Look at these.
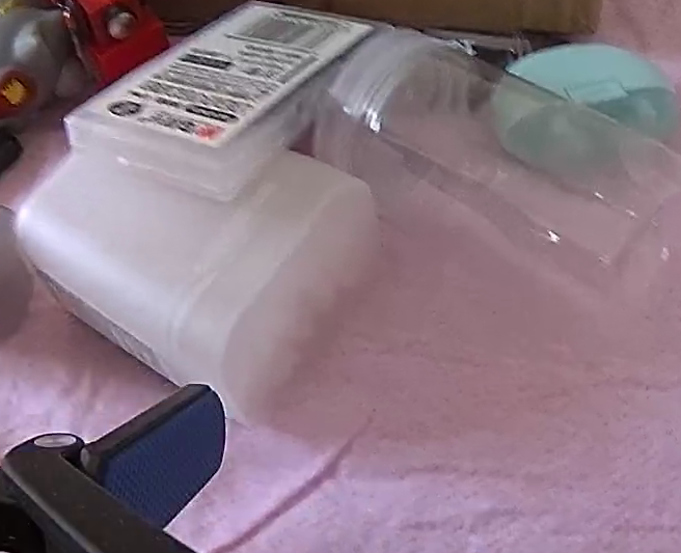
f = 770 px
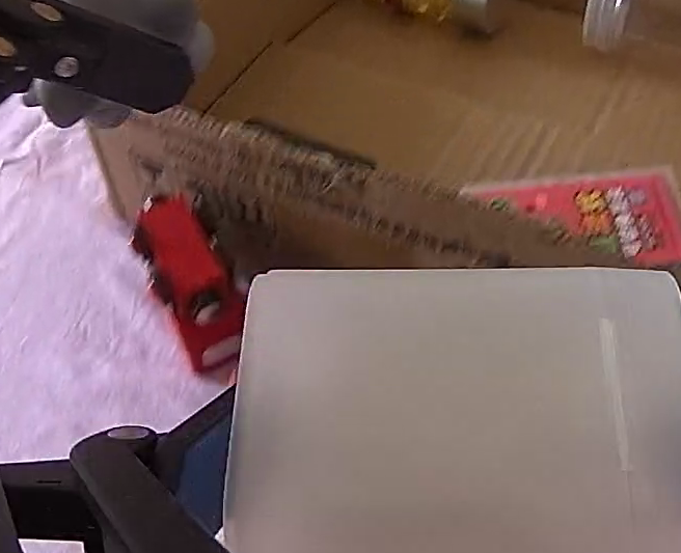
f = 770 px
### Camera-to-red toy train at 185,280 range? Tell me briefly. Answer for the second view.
0.260 m, roughly.

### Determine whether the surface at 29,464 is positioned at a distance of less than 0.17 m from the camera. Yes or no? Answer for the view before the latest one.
Yes

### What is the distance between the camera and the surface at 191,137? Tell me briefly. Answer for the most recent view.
0.266 m, roughly.

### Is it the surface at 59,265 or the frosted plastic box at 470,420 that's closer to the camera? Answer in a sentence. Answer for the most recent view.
The frosted plastic box at 470,420 is the nearer one.

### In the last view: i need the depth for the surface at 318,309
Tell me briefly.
Close to 0.124 m.

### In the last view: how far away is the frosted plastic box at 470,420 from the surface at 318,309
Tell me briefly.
About 0.030 m, straight-line.

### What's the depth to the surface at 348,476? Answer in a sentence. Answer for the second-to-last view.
The camera is 0.183 m from the surface at 348,476.

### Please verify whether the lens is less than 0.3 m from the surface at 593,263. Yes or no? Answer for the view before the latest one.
Yes

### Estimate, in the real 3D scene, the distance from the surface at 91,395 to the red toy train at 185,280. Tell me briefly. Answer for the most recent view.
Around 0.067 m, point to point.

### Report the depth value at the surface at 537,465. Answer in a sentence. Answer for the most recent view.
I'd say 0.109 m.

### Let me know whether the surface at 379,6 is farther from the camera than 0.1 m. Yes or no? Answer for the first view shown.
Yes

